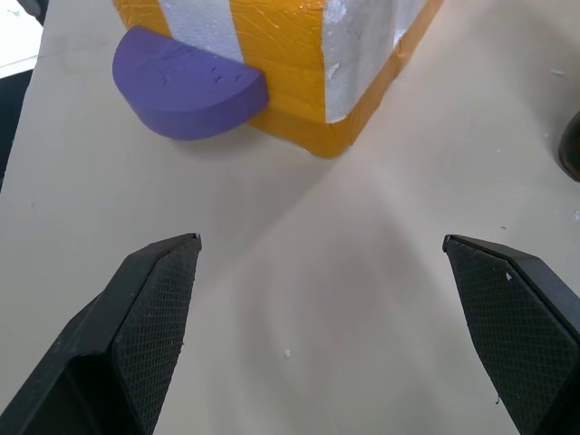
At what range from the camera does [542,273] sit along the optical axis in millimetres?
70

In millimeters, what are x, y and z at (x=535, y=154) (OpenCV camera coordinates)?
(141, -37, 204)

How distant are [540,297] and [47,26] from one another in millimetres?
432

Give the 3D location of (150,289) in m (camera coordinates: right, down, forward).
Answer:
(-0.027, 0.014, 0.069)

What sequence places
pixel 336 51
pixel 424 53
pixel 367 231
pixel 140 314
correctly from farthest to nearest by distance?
1. pixel 424 53
2. pixel 367 231
3. pixel 336 51
4. pixel 140 314

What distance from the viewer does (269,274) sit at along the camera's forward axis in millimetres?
193

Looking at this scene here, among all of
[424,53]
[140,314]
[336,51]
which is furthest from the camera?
[424,53]

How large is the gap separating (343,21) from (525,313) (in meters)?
0.13

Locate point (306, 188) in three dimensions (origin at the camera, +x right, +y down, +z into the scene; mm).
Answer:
(10, -18, 214)

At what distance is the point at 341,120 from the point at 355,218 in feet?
0.18

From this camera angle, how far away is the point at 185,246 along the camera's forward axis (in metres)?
0.09

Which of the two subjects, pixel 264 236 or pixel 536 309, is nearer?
pixel 536 309

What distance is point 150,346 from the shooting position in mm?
68

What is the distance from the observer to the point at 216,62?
0.20 meters

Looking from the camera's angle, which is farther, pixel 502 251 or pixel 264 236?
pixel 264 236

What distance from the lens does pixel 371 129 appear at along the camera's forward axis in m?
0.23

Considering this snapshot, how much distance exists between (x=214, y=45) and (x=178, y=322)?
0.17 meters

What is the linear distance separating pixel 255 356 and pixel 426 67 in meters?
0.22

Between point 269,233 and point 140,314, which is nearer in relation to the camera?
point 140,314

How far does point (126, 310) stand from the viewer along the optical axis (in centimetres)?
6.2

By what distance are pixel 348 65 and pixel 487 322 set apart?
0.14 metres

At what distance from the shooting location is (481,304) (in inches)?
3.28

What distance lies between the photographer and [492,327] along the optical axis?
7.9 centimetres
